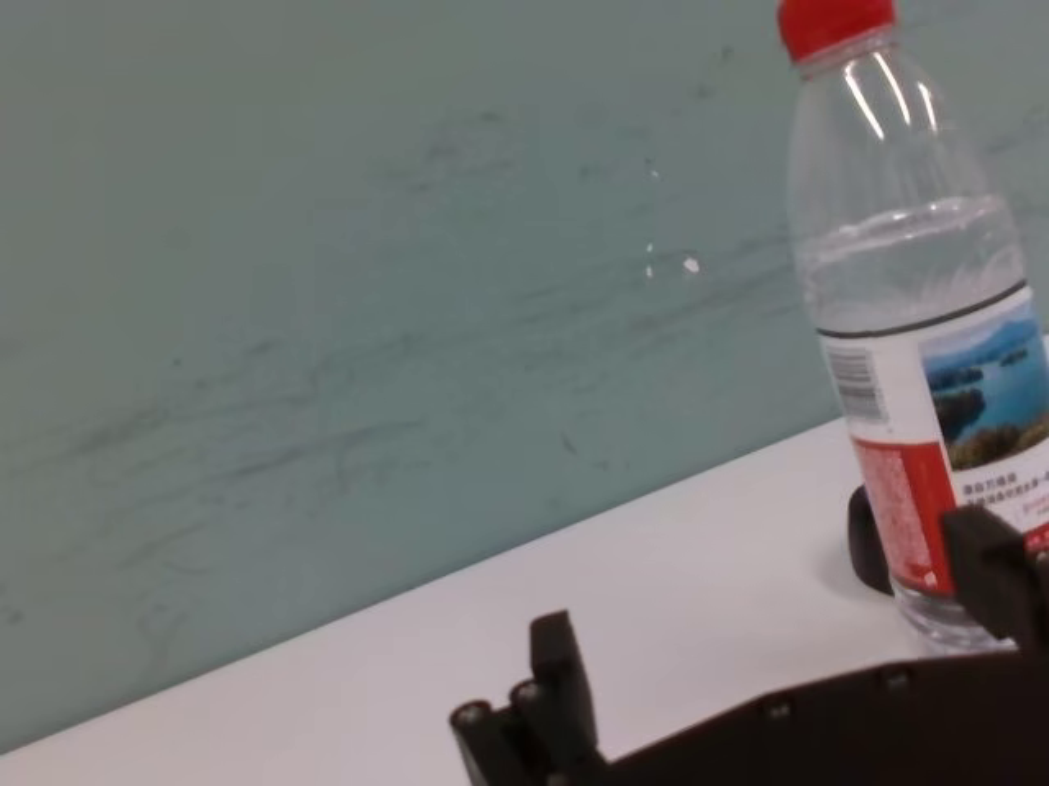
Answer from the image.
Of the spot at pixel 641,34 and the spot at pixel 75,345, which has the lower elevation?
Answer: spot at pixel 75,345
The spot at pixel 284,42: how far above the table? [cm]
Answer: 30.8
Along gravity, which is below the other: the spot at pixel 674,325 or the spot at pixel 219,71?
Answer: spot at pixel 674,325
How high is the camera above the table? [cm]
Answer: 20.6
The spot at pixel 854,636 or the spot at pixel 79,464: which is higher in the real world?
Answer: spot at pixel 79,464
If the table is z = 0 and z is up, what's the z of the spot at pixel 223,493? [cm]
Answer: 9.4
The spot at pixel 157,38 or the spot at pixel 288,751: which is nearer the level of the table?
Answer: spot at pixel 288,751
